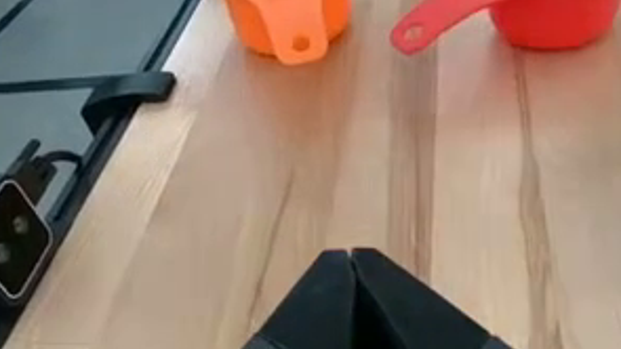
- The spot at pixel (426, 78) is it farther from camera than the spot at pixel (106, 34)? (yes/no)
- No
- Let me know the depth of the spot at pixel (539, 59). Measure in meters.
- Seen from the camera, the spot at pixel (539, 59) lies at a depth of 0.376 m.
- How far off is the spot at pixel (106, 34) from the spot at pixel (264, 87)? Measure in meters.
- A string stretched from the spot at pixel (264, 87) to the spot at pixel (106, 34) would measure 2.088 m.
- Is the spot at pixel (264, 87) nearer the camera than the spot at pixel (129, 26), or is it the reverse?
- Checking the spot at pixel (264, 87) against the spot at pixel (129, 26), the one with less depth is the spot at pixel (264, 87).
- Order the spot at pixel (325, 148) and the spot at pixel (108, 120) by distance to the camera: which is closest?
- Of the spot at pixel (325, 148) and the spot at pixel (108, 120), the shallower in depth is the spot at pixel (325, 148).
- If you stretched a string from the spot at pixel (426, 78) straight to the spot at pixel (129, 26), how long would it be? Measure in meters.
- The distance from the spot at pixel (426, 78) to the spot at pixel (129, 26) is 2.126 m.
- Distance between the spot at pixel (325, 148) and the spot at pixel (539, 59) please
Measure in meters.
- The actual distance between the spot at pixel (325, 148) and the spot at pixel (539, 59) is close to 0.130 m.
